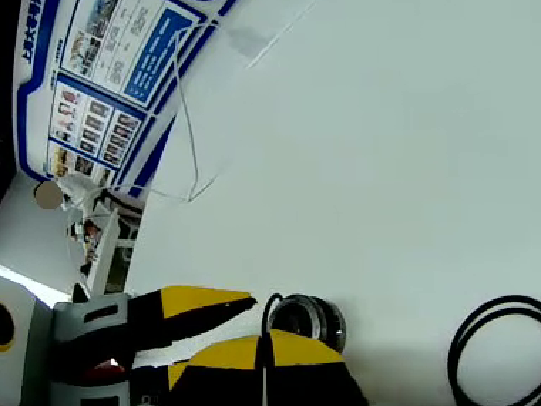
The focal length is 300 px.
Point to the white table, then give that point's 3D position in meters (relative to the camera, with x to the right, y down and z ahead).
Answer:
[444,96], at (0.095, -0.057, 0.136)

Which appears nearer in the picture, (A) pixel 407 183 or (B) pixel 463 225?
(B) pixel 463 225

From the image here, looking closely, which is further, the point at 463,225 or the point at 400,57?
the point at 400,57

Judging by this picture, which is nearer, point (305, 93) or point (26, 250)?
point (305, 93)

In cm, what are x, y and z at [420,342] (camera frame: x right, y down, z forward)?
(6.2, 5.8, 10.4)

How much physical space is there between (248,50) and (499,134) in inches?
16.34

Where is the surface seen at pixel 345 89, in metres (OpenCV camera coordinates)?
(0.059, -0.089, 0.219)

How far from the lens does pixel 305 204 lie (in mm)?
207

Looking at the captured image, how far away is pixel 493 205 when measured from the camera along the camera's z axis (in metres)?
0.099

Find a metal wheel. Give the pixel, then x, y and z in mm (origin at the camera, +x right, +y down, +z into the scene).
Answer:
[302,316], at (16, 56, 140)

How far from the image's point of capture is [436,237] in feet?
0.387

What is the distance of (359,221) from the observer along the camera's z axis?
16.0 cm

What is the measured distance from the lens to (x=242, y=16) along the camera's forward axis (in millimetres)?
830

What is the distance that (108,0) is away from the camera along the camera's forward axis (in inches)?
65.43

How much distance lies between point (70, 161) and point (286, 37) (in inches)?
148.19

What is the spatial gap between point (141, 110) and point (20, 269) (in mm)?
2675

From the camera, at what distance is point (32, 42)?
1798mm

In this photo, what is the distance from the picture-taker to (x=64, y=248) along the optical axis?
3322 millimetres

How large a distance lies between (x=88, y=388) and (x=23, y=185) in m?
4.642
